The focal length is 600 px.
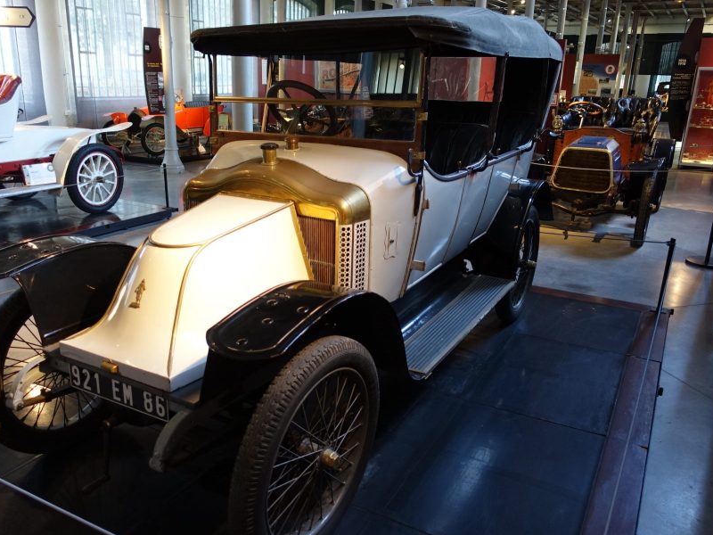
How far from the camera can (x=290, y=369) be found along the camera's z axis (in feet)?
5.70

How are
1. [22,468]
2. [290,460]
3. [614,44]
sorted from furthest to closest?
[614,44]
[22,468]
[290,460]

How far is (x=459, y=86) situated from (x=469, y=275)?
5.84 ft

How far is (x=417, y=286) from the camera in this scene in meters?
3.54

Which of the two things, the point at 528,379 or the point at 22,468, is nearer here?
the point at 22,468

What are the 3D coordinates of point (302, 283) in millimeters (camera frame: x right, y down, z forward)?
(-195, 57, 2134)

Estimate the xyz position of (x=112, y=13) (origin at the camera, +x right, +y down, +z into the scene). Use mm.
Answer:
(-5556, -5775, 13329)

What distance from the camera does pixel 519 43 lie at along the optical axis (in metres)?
3.18

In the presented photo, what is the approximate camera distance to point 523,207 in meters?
4.06

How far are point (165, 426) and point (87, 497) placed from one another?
764mm

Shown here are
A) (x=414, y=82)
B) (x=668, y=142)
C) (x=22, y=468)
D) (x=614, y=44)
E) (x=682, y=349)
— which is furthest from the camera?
(x=614, y=44)

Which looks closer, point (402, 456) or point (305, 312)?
point (305, 312)

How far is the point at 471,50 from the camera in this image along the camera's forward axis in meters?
2.65

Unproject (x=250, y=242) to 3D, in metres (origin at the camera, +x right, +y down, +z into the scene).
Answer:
(-0.40, -0.09, 2.24)

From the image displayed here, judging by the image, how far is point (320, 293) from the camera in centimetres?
202

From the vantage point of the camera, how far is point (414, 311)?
3321 millimetres

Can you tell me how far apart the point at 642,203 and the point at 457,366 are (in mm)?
4124

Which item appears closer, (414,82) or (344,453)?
(344,453)

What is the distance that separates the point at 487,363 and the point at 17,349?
2790 millimetres

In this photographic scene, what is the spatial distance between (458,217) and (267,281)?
1454 millimetres

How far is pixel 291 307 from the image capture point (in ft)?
6.21

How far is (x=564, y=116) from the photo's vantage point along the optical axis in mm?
10231

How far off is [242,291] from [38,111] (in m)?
12.1
